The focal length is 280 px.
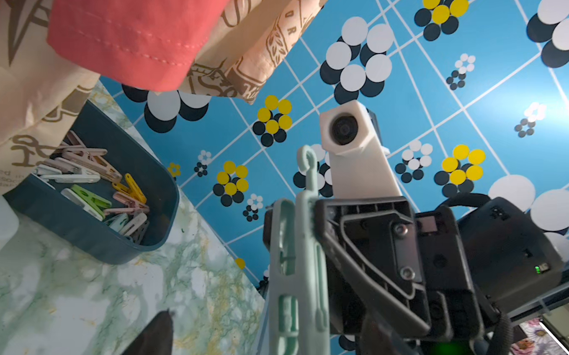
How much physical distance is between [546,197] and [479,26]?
12.76 inches

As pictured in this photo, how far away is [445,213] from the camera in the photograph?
0.576 feet

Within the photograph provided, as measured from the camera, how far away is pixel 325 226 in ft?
0.383

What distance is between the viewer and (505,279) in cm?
20.6

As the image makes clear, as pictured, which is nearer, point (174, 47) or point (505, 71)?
point (174, 47)

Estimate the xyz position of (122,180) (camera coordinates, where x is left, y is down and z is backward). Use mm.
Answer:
(271, 4, -447)

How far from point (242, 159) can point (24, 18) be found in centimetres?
49.4

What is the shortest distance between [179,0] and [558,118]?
26.64 inches

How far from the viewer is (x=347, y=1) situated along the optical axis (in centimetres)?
52.3

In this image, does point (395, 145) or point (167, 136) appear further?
point (167, 136)

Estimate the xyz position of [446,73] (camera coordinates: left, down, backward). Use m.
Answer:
(-0.292, -0.179, -0.533)

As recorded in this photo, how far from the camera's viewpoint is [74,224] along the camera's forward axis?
1.006 feet

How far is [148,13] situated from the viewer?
0.089 m

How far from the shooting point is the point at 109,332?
318 mm

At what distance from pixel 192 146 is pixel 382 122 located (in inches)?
16.15

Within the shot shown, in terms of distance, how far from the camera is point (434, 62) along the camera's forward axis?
0.530 meters

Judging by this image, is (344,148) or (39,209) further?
(39,209)

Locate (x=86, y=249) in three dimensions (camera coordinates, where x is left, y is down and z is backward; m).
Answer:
(0.248, 0.084, -0.334)

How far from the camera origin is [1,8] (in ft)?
0.428

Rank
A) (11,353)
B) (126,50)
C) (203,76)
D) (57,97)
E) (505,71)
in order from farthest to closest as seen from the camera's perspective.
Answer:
(505,71), (11,353), (203,76), (57,97), (126,50)

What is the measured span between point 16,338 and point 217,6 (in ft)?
1.087

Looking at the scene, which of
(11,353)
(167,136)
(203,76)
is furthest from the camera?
(167,136)

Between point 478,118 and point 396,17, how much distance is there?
232 mm
